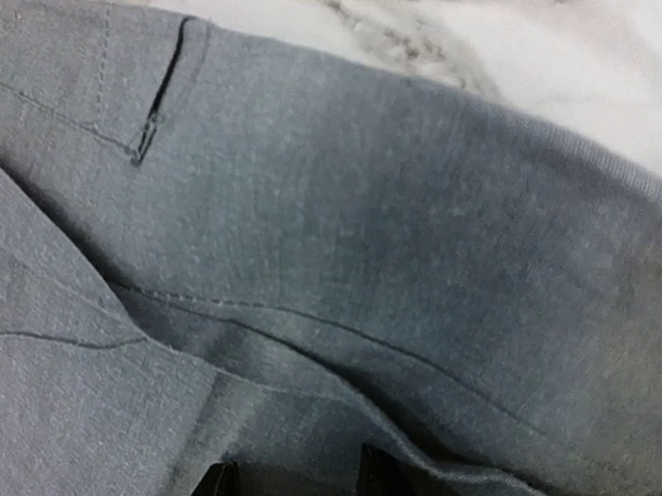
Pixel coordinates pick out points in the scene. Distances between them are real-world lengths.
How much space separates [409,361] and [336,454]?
2.5 centimetres

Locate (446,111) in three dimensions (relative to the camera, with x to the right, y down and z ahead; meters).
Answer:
(0.025, -0.029, 0.089)

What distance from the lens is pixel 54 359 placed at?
9.9 centimetres

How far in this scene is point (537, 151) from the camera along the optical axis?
0.279 feet

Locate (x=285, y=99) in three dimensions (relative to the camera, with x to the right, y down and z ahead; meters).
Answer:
(-0.010, -0.033, 0.094)

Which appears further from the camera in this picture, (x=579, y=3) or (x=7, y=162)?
(x=7, y=162)

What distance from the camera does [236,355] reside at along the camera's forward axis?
0.09 metres

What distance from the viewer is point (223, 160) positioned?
0.10 metres

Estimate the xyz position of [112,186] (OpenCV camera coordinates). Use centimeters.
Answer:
(-5.4, -1.6, 9.9)

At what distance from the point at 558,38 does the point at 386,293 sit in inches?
2.81

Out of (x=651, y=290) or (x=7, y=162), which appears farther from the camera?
(x=7, y=162)

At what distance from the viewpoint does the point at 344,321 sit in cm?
9.0

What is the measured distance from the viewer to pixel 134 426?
9.3 cm

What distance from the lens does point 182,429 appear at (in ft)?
0.30

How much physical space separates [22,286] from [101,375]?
0.122 feet

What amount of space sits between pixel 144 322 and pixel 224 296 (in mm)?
21

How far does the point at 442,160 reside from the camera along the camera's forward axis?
0.289 ft

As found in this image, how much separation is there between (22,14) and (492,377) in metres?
0.18

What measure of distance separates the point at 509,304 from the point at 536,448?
0.104 feet

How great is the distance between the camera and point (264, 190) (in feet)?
0.30

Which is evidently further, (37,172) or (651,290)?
(37,172)
